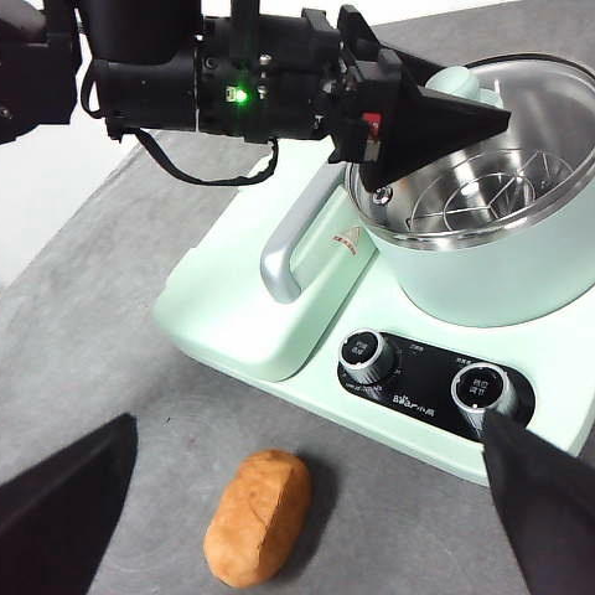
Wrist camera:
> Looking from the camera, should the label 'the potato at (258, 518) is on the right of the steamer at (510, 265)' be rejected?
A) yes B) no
A) yes
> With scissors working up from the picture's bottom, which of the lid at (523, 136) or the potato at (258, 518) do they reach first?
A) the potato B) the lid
A) the potato
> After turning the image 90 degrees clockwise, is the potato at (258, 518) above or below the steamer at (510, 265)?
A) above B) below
A) above
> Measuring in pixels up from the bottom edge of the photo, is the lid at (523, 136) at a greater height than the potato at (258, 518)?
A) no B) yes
B) yes
